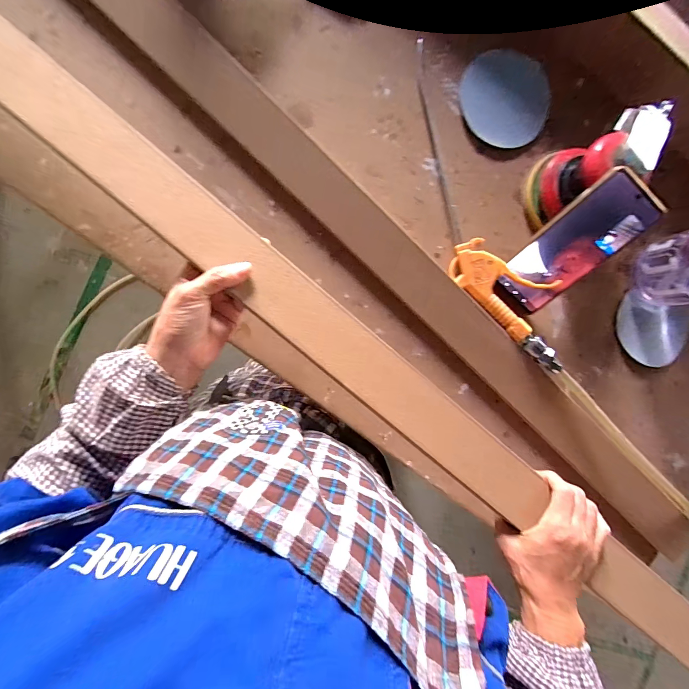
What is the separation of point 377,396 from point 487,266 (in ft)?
0.70

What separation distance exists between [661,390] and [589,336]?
0.14 m

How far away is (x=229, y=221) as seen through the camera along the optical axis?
0.31 meters

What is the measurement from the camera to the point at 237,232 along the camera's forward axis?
1.022 ft

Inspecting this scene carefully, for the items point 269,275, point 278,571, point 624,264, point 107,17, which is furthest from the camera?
point 624,264

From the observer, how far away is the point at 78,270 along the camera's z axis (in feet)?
3.99

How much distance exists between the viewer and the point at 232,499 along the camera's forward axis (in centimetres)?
19.9

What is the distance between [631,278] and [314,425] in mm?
475

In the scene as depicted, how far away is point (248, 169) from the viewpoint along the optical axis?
381 millimetres

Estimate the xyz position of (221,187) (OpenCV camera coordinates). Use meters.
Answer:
(-0.138, -0.176, 0.377)

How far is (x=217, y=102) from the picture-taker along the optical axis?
1.201 ft

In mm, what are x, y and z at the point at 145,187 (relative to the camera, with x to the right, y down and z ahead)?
(-175, -137, 293)

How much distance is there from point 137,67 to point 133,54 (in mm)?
13

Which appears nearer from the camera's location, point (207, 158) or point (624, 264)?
point (207, 158)

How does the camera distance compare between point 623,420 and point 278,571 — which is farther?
point 623,420

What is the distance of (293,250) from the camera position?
38.6 cm

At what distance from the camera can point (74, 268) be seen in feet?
3.97

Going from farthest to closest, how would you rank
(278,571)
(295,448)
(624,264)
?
1. (624,264)
2. (295,448)
3. (278,571)

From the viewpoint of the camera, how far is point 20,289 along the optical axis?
121.4 centimetres

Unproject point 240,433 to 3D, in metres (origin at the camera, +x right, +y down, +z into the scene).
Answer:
(-0.080, 0.069, 0.259)

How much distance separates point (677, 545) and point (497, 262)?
48.9 cm

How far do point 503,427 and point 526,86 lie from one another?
0.44m

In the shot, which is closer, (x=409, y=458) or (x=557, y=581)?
(x=557, y=581)
